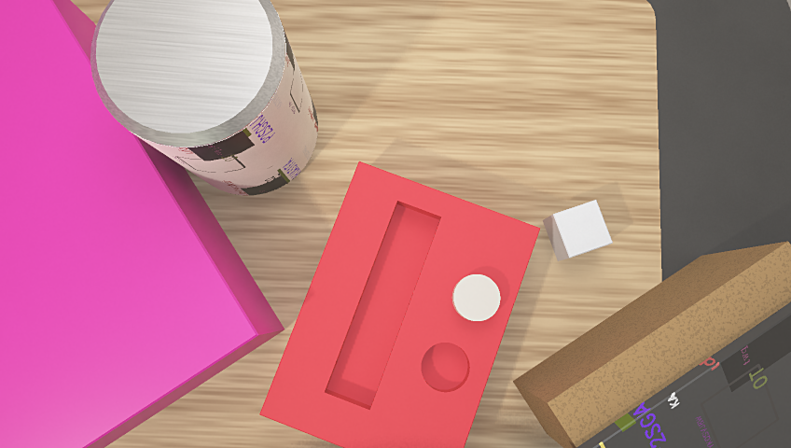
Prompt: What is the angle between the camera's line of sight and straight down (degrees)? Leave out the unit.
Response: 8

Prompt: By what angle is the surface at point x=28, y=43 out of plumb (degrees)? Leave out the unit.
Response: 90

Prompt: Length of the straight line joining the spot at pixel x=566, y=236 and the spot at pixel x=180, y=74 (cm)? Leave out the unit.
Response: 19.4

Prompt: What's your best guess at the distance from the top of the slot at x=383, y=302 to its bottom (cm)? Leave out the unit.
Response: 1.2

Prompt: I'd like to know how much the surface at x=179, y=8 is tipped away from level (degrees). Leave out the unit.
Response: 0

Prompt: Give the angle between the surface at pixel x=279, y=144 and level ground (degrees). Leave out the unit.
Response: 90

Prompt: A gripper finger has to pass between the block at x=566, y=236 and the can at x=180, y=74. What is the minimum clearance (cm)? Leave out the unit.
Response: 12.9

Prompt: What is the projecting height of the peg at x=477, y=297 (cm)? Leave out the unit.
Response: 0.8

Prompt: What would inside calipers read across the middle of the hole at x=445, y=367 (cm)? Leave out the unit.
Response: 2.3

